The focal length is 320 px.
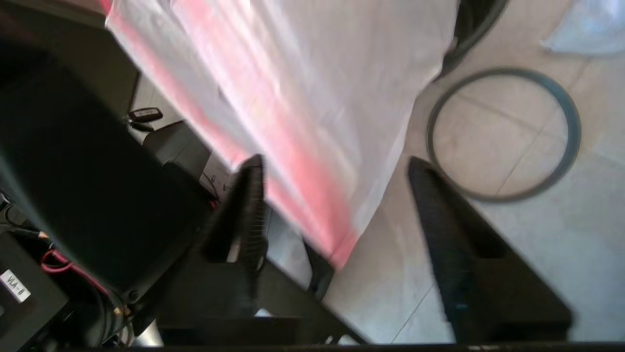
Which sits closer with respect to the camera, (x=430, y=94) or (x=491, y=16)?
(x=491, y=16)

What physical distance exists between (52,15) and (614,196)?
1.14 m

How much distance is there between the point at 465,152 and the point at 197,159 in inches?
20.61

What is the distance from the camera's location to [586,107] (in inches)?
21.26

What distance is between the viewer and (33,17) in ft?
2.07

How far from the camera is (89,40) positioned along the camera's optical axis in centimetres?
73.3

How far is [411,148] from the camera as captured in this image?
668mm

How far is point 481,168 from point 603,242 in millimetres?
238

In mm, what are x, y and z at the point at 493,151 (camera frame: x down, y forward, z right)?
(-50, 606, 351)

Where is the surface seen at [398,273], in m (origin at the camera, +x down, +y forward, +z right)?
(0.219, 0.707, 0.192)

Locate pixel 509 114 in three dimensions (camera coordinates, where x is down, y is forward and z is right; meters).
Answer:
(-0.119, 0.587, 0.371)

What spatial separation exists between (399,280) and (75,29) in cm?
92.2

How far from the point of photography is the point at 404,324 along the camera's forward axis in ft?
2.35

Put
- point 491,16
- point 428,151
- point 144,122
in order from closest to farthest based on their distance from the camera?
1. point 491,16
2. point 144,122
3. point 428,151

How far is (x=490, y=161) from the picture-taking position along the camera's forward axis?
0.61 m

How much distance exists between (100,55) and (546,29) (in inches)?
38.39

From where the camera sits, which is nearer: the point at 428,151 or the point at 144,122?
the point at 144,122

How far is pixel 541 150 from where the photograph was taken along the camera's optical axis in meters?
0.57

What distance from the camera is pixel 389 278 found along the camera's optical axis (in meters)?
0.72

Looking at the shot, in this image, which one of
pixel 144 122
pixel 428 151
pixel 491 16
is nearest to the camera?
pixel 491 16

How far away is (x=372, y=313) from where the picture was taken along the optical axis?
2.440ft

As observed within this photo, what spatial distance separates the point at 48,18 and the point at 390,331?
1016 mm

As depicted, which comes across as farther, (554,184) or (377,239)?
(377,239)
